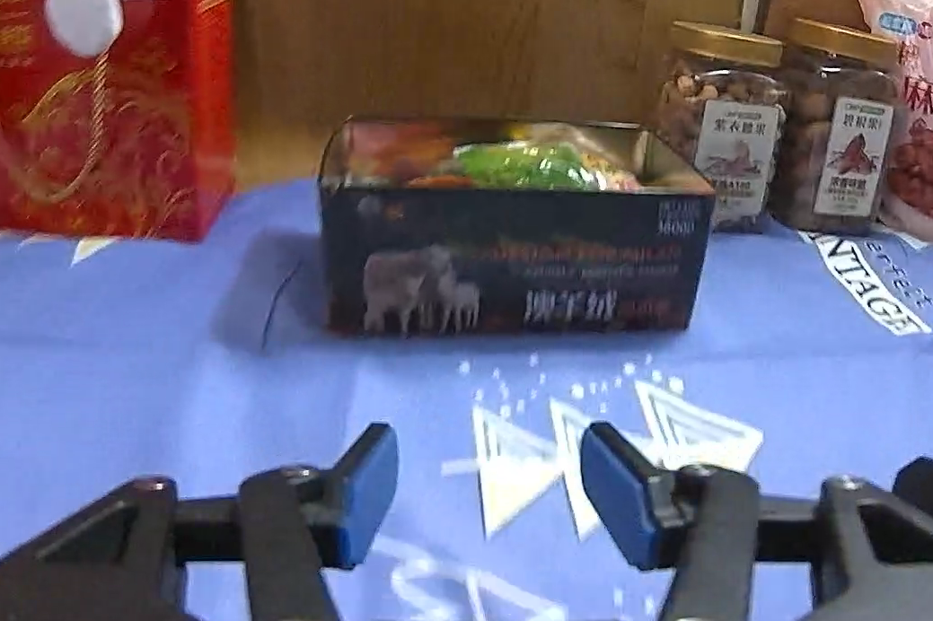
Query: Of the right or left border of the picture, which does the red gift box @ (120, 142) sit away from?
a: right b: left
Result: a
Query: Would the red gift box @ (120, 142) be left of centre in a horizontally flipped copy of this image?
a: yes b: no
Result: b
